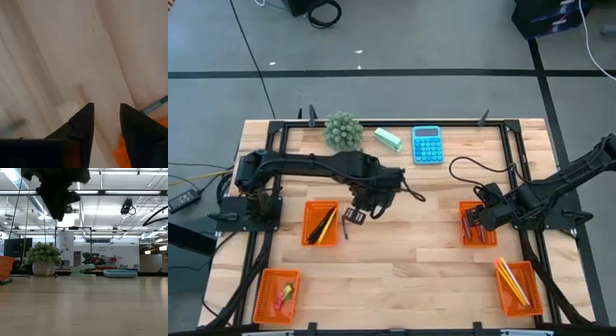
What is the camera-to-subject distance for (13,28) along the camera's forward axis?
0.254 m

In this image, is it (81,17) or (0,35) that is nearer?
(81,17)

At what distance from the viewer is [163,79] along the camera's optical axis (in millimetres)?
243

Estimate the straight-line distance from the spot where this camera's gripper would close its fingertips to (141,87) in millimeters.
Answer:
165

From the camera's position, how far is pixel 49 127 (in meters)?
0.296

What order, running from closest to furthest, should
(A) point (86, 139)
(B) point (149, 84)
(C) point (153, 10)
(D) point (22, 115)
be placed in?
(A) point (86, 139) → (C) point (153, 10) → (B) point (149, 84) → (D) point (22, 115)

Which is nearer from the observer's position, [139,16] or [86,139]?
[86,139]

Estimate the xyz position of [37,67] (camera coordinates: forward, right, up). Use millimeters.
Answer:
(266, -79, 29)

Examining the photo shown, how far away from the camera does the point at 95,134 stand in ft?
0.944

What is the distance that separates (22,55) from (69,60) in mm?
80

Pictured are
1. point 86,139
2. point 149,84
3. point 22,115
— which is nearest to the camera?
point 86,139

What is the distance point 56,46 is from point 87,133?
0.207m

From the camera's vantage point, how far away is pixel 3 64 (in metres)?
0.273

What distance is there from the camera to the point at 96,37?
24.0cm

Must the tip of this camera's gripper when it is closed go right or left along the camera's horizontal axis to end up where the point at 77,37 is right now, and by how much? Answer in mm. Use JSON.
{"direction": "left", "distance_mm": 29}

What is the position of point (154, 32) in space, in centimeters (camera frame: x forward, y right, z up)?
(22.6, 11.0, 8.0)

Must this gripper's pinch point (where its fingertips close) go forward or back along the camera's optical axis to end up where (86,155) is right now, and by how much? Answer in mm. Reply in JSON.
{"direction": "back", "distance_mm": 37}

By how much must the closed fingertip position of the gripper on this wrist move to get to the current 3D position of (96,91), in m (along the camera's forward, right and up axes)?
(0.156, 0.004, 0.007)

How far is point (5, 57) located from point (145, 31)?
0.777 feet

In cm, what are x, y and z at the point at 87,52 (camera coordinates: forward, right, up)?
(24.9, 0.7, 5.1)

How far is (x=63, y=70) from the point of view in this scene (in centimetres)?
26.2

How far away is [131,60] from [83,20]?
3.89 inches

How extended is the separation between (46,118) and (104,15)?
0.208 meters

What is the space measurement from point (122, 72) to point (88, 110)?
0.174 m

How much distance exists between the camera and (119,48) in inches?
9.44

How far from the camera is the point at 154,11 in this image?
8.62 inches
